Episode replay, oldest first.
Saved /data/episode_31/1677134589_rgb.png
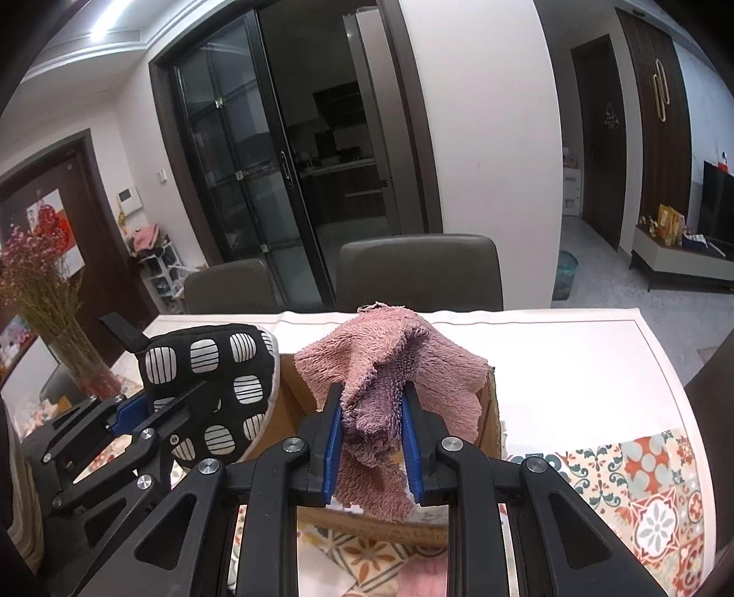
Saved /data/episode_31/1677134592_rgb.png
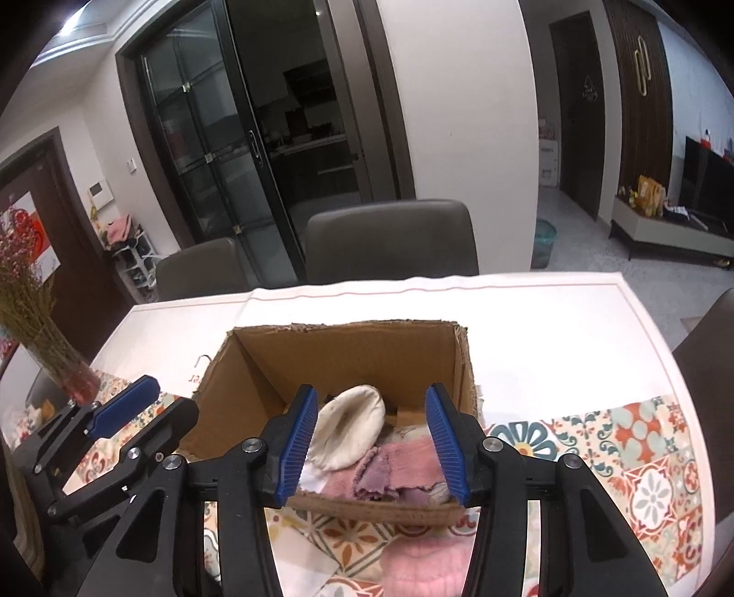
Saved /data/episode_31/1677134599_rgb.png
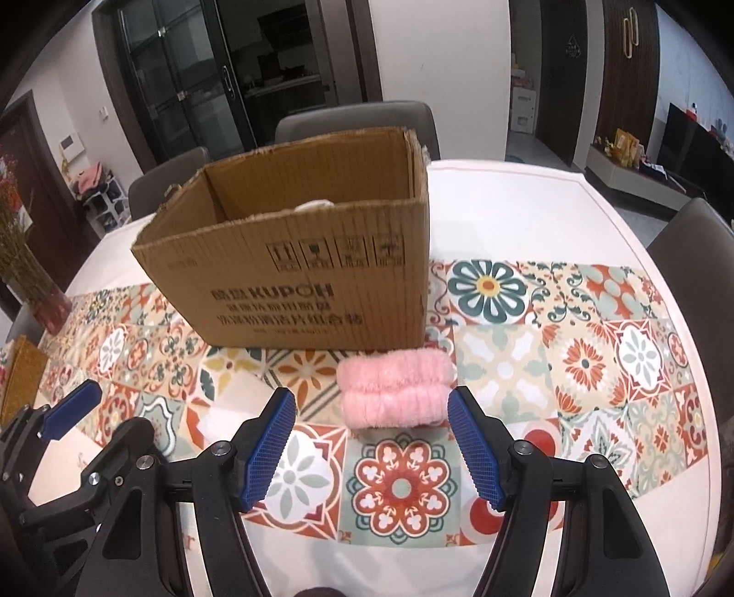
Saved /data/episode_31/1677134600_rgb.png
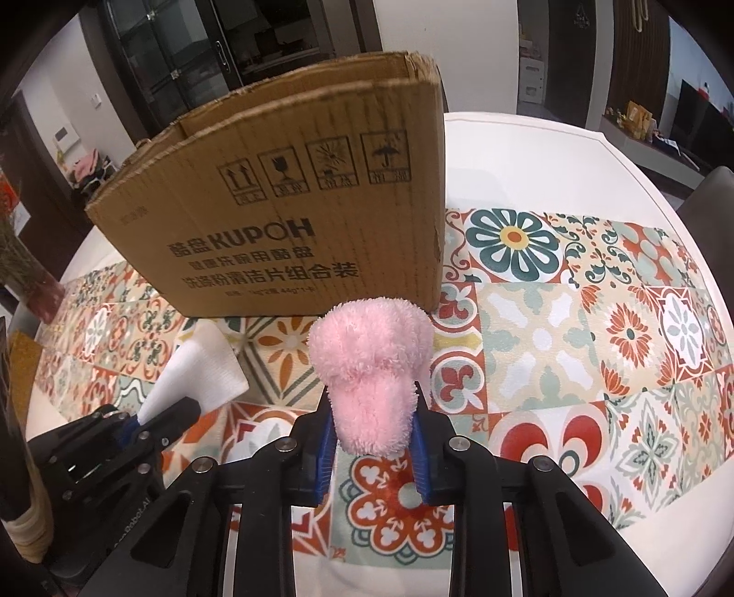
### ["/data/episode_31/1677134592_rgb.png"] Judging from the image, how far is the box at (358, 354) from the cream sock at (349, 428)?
~0.076 m

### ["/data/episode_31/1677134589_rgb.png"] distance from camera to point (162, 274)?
~1.615 m

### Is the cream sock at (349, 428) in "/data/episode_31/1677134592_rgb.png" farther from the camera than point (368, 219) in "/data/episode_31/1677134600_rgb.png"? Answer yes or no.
Yes

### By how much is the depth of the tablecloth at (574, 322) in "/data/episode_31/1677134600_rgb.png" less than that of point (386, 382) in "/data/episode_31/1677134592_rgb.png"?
0.117 m

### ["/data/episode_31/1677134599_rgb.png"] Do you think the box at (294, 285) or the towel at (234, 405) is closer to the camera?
The box

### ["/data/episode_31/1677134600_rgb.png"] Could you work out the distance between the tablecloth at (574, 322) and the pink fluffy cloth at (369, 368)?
~0.174 m

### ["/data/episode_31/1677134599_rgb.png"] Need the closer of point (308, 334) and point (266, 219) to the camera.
Point (266, 219)

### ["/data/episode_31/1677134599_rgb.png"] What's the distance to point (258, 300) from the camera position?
~0.202 m

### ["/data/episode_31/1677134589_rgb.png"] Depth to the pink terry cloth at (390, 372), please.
~0.107 m

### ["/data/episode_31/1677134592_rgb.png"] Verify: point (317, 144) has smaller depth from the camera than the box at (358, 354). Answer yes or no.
No

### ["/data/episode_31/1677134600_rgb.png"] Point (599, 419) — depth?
~0.134 m

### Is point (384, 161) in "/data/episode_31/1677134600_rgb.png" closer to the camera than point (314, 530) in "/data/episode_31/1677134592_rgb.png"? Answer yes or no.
Yes

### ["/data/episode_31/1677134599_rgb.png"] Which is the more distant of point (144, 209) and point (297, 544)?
Point (144, 209)

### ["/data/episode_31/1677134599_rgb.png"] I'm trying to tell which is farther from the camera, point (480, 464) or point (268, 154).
Point (268, 154)

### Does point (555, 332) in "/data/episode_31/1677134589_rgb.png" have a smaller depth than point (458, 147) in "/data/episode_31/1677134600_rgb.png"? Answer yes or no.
No

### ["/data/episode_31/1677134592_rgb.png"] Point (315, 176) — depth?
~3.021 m

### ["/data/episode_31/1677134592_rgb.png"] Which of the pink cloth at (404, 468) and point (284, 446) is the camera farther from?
The pink cloth at (404, 468)

